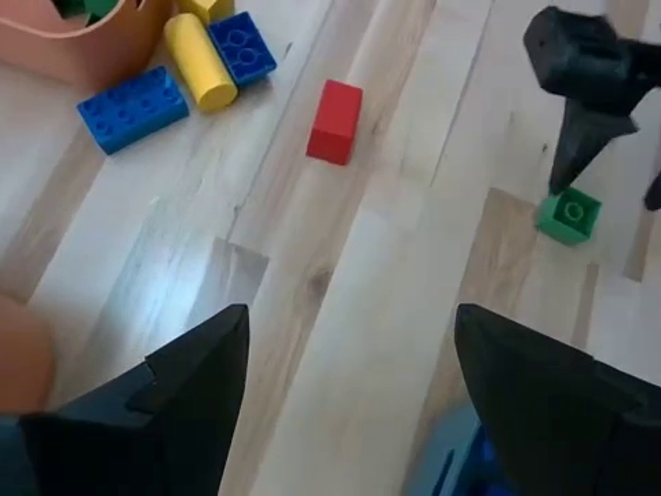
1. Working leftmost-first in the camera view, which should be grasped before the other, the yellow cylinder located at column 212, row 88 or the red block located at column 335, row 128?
the yellow cylinder
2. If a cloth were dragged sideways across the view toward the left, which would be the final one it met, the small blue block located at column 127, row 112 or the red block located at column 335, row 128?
the small blue block
